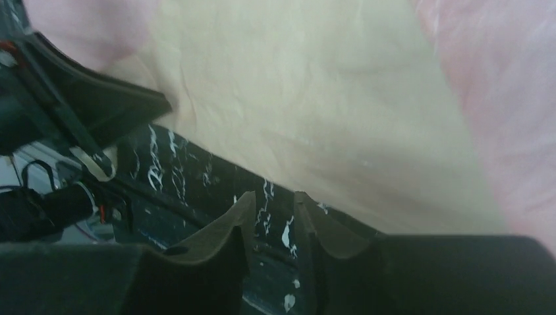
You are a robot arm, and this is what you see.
Q1. Given pixel (526, 80) and pixel (282, 14), return the one closer to the camera.
A1. pixel (526, 80)

Q2. Compared with pixel (109, 218), is pixel (175, 170) farther from the camera? Reply YES or NO.
A2. NO

Q3. Pixel (195, 262) or pixel (275, 84), which one's closer?
A3. pixel (195, 262)

